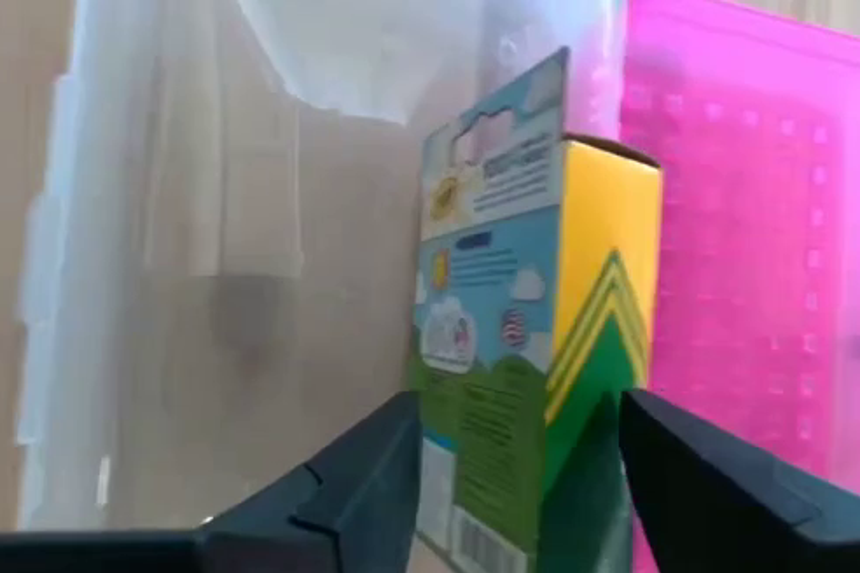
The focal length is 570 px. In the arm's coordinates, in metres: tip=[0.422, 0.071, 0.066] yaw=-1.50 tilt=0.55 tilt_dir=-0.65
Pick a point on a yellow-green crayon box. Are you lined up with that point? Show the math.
Yellow-green crayon box: pixel (540, 194)
Where the gripper would land: (530, 412)
Offset right in the picture ≈ 0.000 m
Offset up in the picture ≈ 0.041 m
Picture right, in the arm's axes = (cos(yaw), sin(yaw)) = (cos(-1.50), sin(-1.50)) = (0.071, -0.997)
Picture up, in the arm's axes = (-sin(yaw), cos(yaw)) = (0.997, 0.071)
Move = offset right * picture right + offset up * picture up = 0.000 * (0.071, -0.997) + 0.041 * (0.997, 0.071) = (0.041, 0.003) m
New position = tip + move = (0.422, 0.071) + (0.041, 0.003) = (0.463, 0.074) m
Distance to move = sqrt(0.041^2 + 0.003^2) = 0.041 m
Lined up (within 0.02 m)? 0.041 >= 0.02, so no
